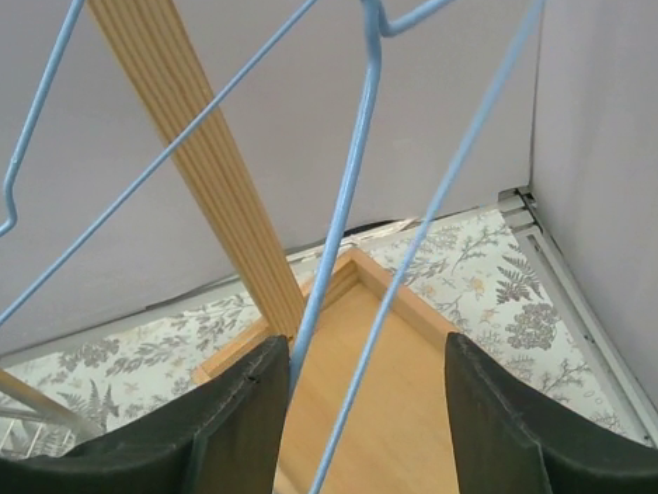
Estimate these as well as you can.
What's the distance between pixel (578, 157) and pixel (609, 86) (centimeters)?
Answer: roughly 11.0 centimeters
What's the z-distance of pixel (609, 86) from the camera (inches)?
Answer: roughly 18.4 inches
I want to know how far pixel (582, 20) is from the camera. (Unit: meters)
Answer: roughly 0.483 meters
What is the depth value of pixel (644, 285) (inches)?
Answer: roughly 19.6 inches
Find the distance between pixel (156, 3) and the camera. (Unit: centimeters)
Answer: roughly 34.3 centimeters
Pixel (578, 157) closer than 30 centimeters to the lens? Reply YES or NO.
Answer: NO
